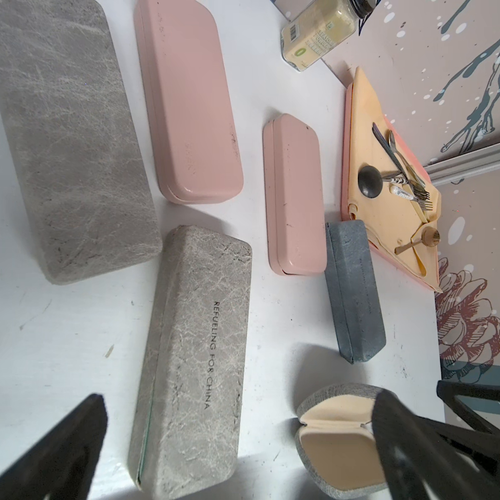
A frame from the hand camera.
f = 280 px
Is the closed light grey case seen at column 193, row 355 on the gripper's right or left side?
That's left.
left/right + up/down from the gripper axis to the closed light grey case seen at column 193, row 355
Go 0.029 m left and 0.057 m down.
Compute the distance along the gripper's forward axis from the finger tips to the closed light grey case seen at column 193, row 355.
Approx. 0.073 m.
